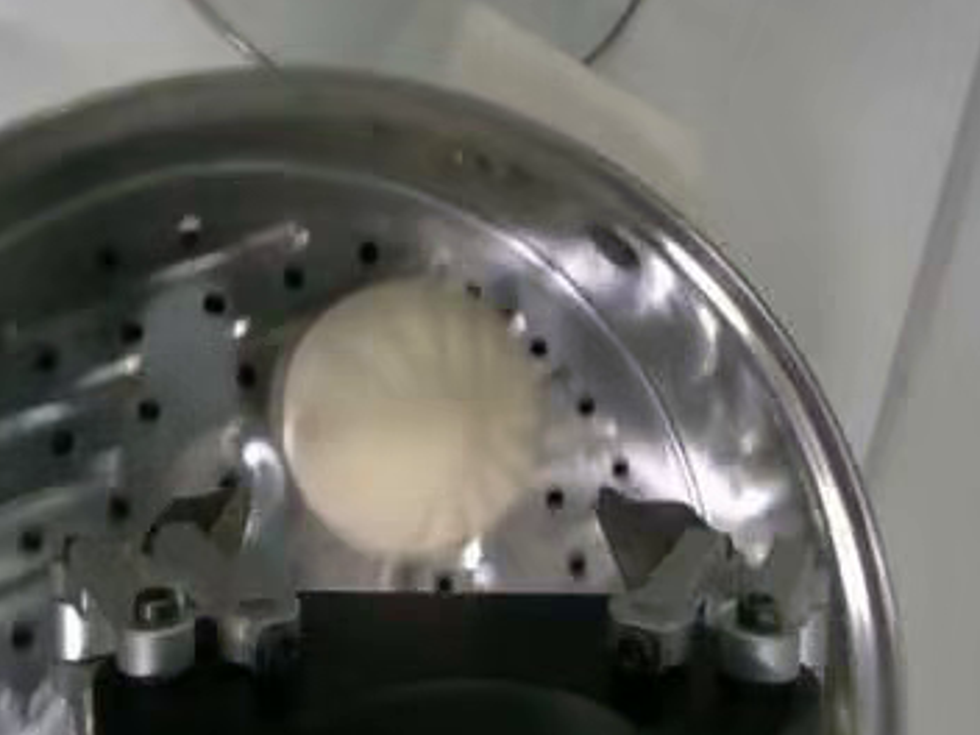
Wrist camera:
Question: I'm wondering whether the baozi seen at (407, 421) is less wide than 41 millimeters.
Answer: No.

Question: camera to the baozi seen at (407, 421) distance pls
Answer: It's about 235 millimeters away.

